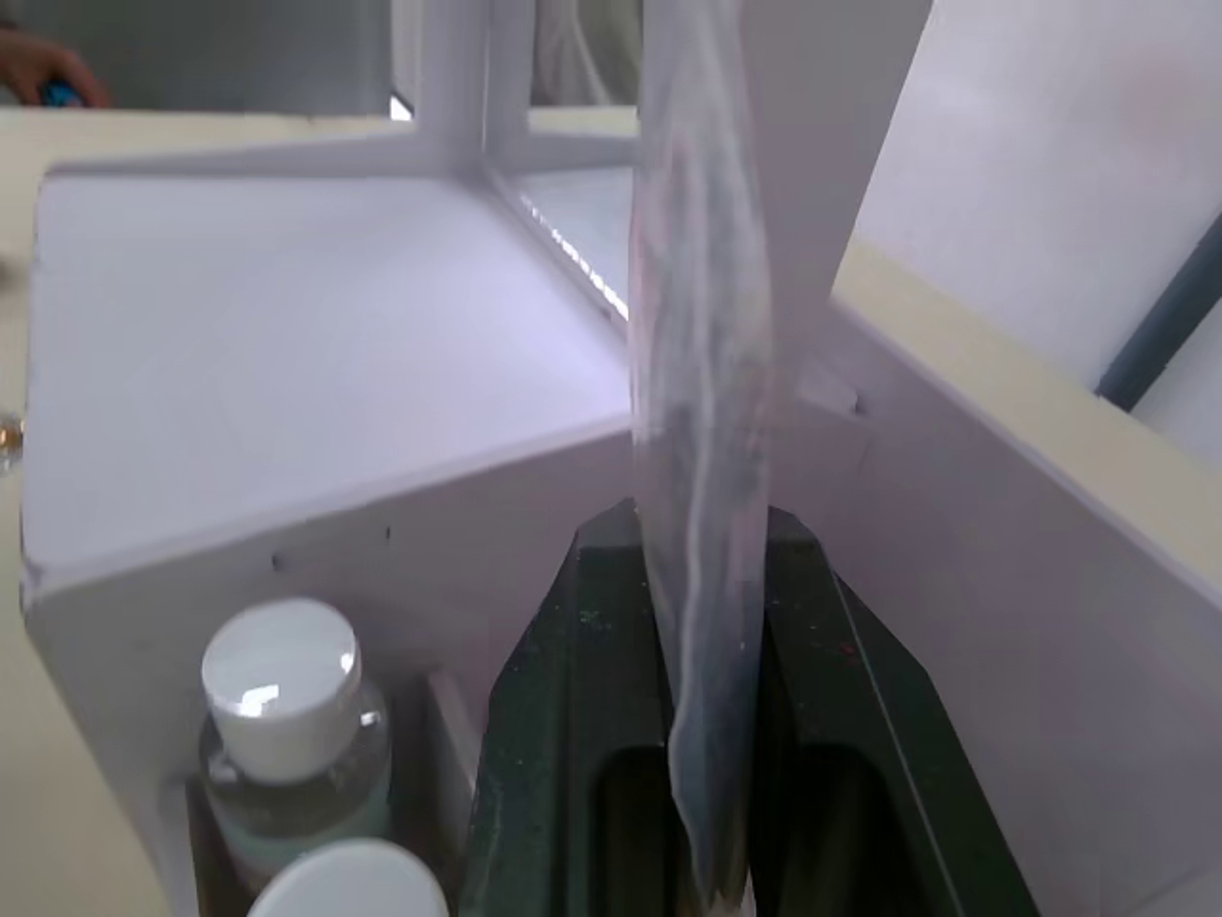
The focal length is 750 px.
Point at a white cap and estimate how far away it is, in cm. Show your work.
Location: (281, 667)
Endpoints: (265, 604), (308, 776)
Apparent span = sqrt((308 - 265)^2 + (776 - 604)^2) = 177 px
True span ≈ 3.0 cm
Depth = focal length * true span / apparent span = 750 * 3.0 / 177 = 12.7 cm
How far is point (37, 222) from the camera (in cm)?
19.7
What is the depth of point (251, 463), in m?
0.140
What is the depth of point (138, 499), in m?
0.130
